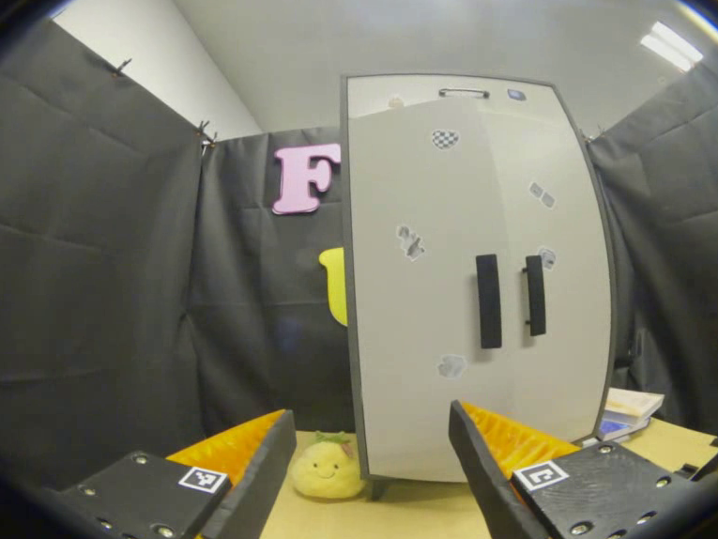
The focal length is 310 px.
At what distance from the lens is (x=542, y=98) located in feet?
1.819

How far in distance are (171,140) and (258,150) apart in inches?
18.01

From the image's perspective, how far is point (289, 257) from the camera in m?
1.206

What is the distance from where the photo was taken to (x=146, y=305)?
0.861m

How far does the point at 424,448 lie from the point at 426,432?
0.150 feet

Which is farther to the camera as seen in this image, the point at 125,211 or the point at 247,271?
the point at 247,271

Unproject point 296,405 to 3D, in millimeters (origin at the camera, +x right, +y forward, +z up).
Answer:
(-250, 1049, -602)

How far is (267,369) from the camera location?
107.6 cm

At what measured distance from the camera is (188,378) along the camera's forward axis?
37.75 inches

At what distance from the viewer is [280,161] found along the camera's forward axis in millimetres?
1329

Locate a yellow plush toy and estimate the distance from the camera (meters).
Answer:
[328, 470], 0.571 meters

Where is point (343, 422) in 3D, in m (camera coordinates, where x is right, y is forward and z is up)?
(-0.068, 1.031, -0.675)

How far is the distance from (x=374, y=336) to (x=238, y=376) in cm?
80.9

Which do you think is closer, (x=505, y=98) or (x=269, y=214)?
(x=505, y=98)

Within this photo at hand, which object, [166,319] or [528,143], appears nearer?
[528,143]

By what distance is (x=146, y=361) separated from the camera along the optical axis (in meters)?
0.789

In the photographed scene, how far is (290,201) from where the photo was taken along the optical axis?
1278 millimetres

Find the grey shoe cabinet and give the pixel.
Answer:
(476, 284)

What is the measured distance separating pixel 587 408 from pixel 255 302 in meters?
1.160
